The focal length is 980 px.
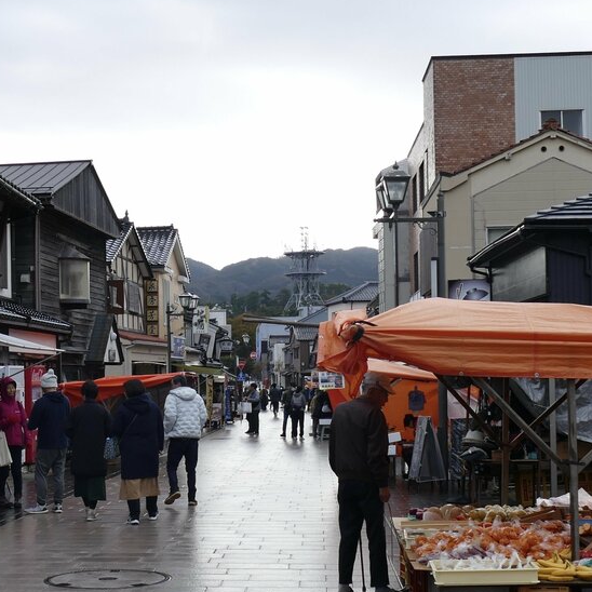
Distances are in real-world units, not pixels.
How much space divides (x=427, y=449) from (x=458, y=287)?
3885 millimetres

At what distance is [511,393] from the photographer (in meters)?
13.9

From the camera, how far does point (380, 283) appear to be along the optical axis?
44032 millimetres

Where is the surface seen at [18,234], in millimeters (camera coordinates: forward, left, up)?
(24187, 6799, 1495)

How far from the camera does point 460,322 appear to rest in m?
6.84

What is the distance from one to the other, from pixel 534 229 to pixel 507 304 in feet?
24.8

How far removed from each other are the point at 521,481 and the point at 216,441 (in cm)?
2075

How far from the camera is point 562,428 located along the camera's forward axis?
1385cm

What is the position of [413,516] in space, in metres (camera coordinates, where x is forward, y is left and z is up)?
(9.21, -1.11, -2.09)

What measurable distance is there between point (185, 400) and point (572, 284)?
6.01 m

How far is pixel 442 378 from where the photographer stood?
954cm

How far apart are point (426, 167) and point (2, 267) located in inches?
702

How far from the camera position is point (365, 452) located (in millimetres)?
8225

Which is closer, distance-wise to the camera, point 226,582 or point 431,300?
point 431,300

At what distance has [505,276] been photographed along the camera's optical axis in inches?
682

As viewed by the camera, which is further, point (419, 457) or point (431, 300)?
point (419, 457)

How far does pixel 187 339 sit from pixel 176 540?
42891mm

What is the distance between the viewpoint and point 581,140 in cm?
2545

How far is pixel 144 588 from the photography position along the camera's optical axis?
8.74m

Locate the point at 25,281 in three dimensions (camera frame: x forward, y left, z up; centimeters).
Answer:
(2404, 661, 35)

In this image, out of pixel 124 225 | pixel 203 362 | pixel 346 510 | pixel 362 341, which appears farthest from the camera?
pixel 203 362

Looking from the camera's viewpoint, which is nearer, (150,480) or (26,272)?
(150,480)

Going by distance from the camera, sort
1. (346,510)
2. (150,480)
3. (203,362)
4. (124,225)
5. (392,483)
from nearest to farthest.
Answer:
1. (346,510)
2. (150,480)
3. (392,483)
4. (124,225)
5. (203,362)
